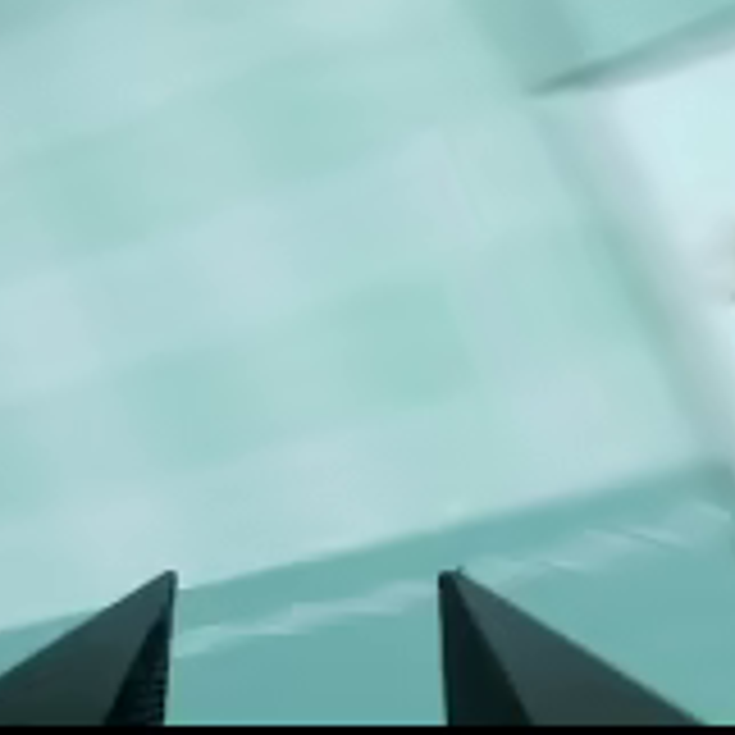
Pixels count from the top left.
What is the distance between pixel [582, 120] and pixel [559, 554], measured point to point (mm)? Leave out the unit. 147
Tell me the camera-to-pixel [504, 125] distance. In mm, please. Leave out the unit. 358
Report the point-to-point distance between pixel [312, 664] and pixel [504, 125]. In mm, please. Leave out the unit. 198
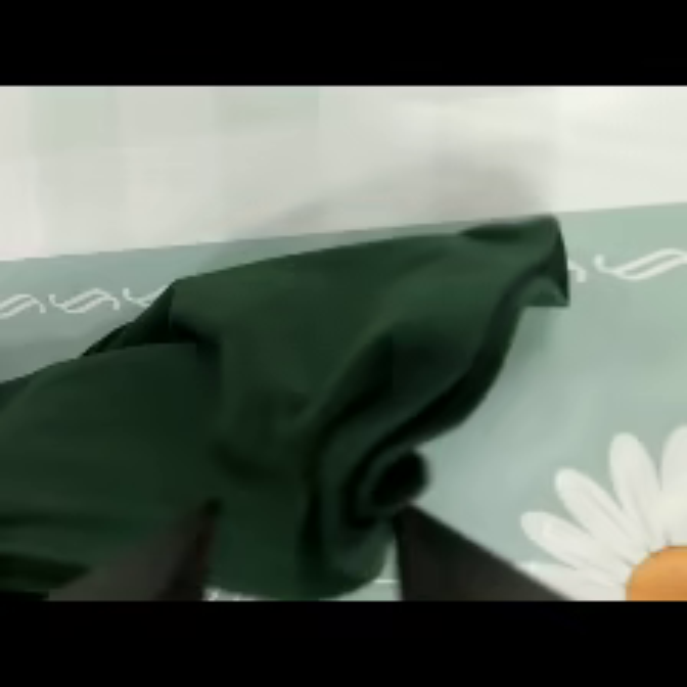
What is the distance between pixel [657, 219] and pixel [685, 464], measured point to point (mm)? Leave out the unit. 85
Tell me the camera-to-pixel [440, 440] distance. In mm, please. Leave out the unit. 267
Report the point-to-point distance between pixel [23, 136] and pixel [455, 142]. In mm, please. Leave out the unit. 172
